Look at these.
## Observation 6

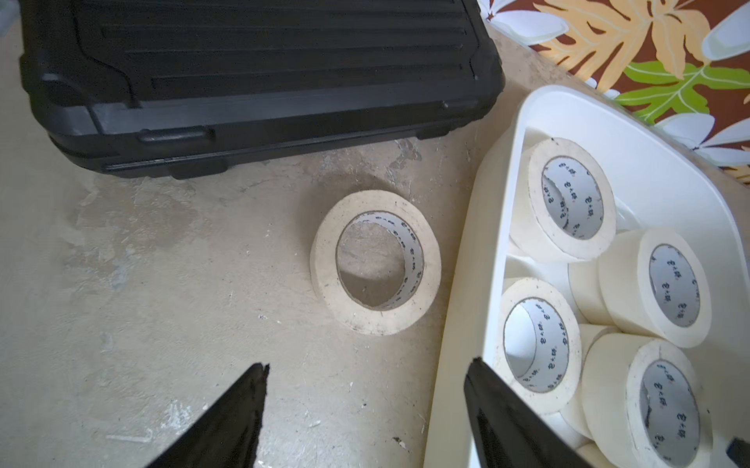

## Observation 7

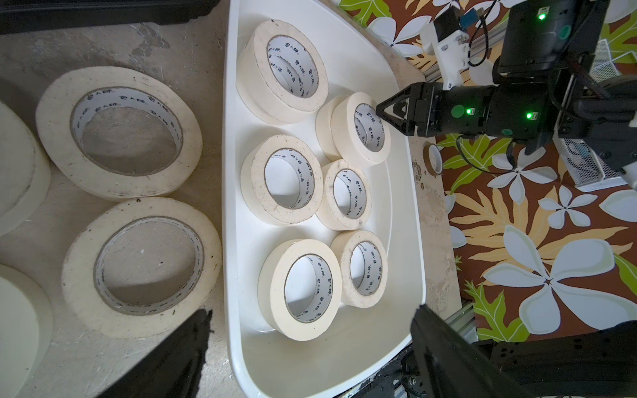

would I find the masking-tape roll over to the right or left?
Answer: left
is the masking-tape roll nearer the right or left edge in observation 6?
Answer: right
